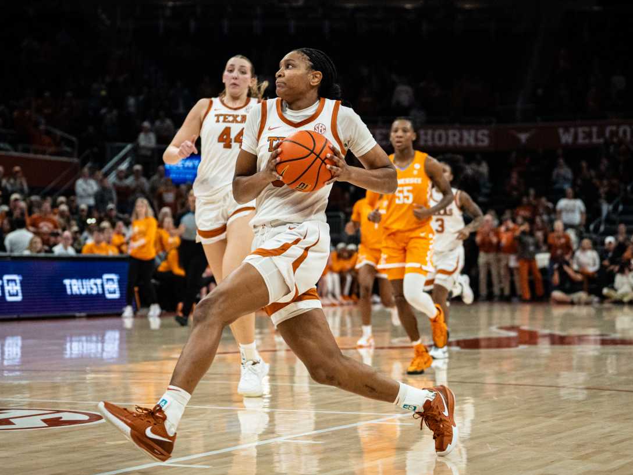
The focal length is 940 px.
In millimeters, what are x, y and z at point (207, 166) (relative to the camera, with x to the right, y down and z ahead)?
(-851, -554, 7399)

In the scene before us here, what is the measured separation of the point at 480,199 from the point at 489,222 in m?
4.07

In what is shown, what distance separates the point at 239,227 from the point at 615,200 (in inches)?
799

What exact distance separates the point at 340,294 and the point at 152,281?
21.4 feet

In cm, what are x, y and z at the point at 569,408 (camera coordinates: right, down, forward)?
(162, 110, 604)

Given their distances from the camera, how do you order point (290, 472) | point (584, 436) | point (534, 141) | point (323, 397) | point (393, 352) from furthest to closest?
point (534, 141), point (393, 352), point (323, 397), point (584, 436), point (290, 472)

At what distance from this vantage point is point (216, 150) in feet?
24.1

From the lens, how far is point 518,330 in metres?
13.1

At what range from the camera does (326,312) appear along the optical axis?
18.1 m

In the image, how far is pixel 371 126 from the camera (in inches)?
1108

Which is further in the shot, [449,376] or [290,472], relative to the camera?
[449,376]

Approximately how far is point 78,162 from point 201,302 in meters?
20.7

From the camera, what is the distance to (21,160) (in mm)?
22600

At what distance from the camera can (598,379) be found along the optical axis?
7596 mm

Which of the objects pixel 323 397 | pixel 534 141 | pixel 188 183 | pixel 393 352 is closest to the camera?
pixel 323 397

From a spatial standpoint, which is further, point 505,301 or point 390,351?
point 505,301

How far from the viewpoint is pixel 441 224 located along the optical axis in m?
11.0

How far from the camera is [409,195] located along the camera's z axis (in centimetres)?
867

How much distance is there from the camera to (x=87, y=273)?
53.4 ft

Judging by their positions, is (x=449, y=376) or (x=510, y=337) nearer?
(x=449, y=376)

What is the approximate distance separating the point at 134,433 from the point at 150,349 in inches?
262

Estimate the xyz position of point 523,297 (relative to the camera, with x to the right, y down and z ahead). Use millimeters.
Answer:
(5101, 1466, 23124)

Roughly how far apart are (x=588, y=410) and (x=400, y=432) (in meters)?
1.43
